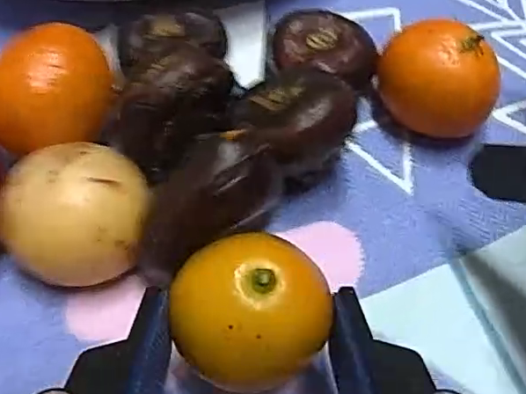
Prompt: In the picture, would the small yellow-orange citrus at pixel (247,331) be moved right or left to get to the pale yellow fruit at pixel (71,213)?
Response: left

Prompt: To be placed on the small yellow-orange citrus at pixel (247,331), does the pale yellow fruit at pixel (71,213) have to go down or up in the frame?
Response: down

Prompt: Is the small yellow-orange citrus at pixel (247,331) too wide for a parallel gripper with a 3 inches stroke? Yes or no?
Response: no

